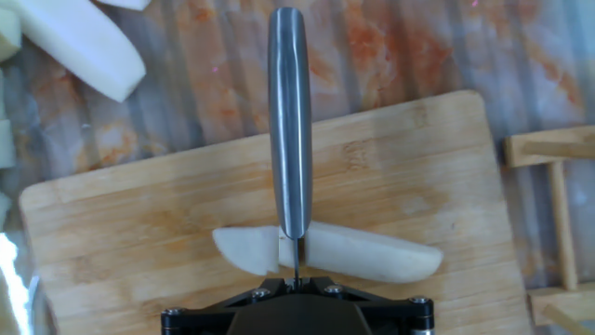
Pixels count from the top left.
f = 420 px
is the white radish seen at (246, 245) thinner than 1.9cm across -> No.
